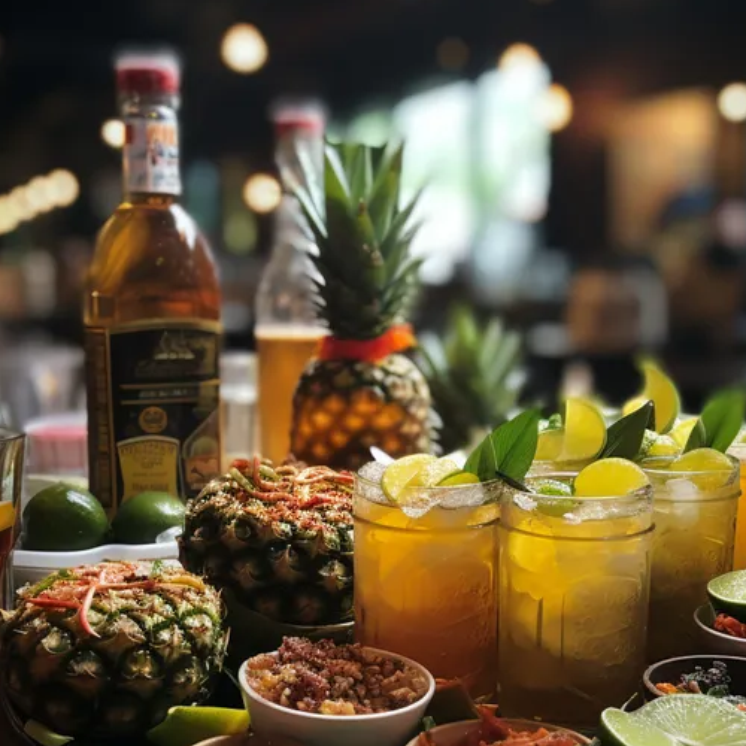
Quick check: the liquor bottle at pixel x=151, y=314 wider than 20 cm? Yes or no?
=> no
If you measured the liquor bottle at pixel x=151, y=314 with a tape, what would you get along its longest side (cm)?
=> 30.6 cm
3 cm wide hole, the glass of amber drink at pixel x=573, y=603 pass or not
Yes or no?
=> no
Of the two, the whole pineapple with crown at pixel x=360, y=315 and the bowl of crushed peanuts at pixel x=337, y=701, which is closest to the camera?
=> the bowl of crushed peanuts
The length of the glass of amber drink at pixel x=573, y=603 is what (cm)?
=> 11.9 cm
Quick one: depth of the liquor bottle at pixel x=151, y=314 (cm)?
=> 119.4 cm
